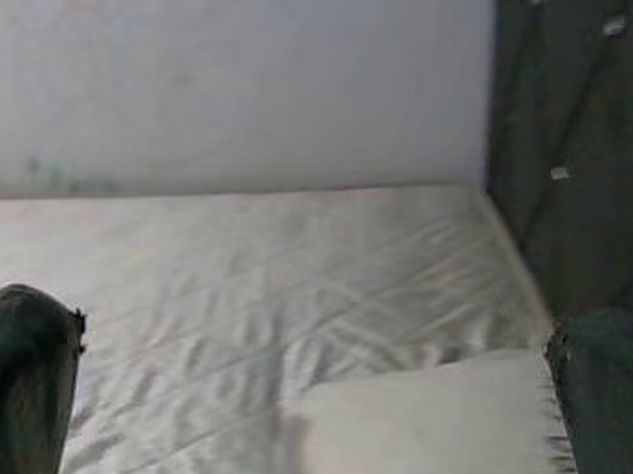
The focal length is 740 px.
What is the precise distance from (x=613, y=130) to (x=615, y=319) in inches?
26.75

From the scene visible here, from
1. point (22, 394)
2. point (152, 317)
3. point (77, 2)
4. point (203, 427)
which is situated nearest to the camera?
point (22, 394)

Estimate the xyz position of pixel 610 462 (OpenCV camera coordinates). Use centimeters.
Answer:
(3.5, 2.7, 9.0)

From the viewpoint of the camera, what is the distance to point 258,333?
0.918 meters

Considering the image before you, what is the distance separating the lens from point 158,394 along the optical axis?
81.3cm

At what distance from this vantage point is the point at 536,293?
0.961 meters

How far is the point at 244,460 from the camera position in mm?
713

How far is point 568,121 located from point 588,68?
2.93 inches

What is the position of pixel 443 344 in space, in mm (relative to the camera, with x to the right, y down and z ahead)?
(147, 126, 879)

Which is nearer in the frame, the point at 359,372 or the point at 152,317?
the point at 359,372

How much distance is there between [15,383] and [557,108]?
0.892m

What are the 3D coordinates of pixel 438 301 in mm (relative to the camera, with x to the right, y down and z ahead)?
(154, 83, 971)

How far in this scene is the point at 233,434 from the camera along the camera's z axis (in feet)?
2.455

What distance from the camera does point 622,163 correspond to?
2.311 feet

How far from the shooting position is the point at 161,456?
72.0 centimetres

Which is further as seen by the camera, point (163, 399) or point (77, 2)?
point (77, 2)

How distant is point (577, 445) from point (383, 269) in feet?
3.147

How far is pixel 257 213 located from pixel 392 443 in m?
0.808

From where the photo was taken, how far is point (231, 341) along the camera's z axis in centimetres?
90.7

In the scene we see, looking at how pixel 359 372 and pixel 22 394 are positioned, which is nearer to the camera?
pixel 22 394

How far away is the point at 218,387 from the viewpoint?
825mm

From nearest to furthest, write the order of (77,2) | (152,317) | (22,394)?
(22,394) < (152,317) < (77,2)

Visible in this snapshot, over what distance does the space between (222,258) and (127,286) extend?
0.491ft
